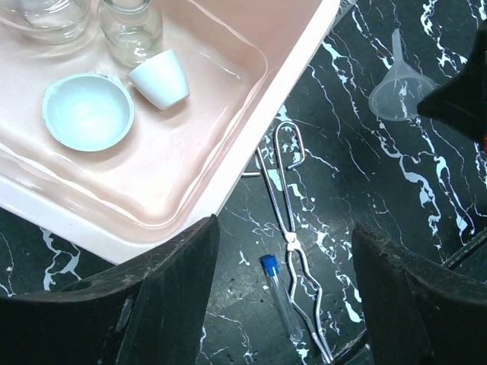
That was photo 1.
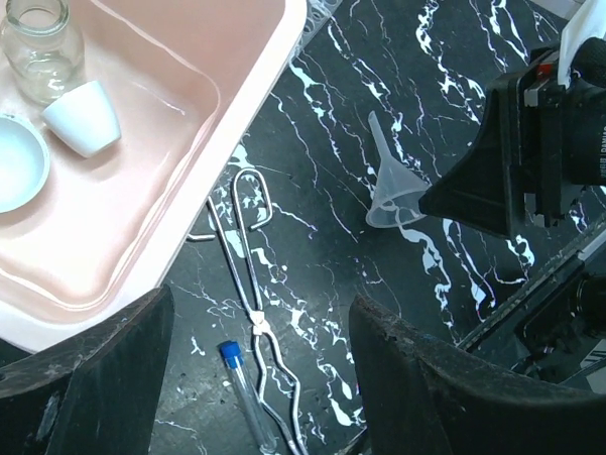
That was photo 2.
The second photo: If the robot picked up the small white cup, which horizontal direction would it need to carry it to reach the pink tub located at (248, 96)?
right
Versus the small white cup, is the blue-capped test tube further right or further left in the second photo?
right
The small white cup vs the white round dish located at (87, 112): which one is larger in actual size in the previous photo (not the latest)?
the white round dish
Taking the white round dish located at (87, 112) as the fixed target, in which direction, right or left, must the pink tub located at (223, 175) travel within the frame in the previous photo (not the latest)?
left
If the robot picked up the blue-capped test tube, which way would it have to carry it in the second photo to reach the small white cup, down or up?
up
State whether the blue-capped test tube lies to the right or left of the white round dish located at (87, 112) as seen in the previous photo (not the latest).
right
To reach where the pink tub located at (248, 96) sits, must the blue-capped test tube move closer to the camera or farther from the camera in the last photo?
closer
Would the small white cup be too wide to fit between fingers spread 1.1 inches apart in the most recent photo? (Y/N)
Y
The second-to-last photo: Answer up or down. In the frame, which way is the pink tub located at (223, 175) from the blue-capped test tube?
up
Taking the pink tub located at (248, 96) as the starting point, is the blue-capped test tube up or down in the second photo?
down
